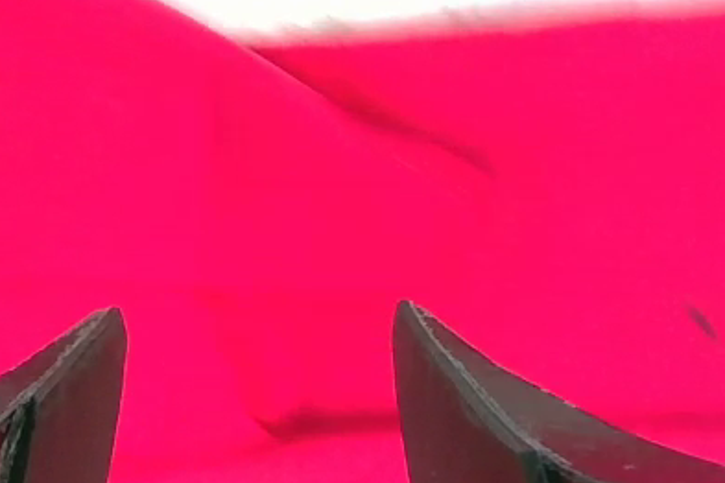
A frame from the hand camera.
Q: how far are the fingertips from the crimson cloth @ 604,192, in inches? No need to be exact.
7
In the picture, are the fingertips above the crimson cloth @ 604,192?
no
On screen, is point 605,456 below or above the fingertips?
below
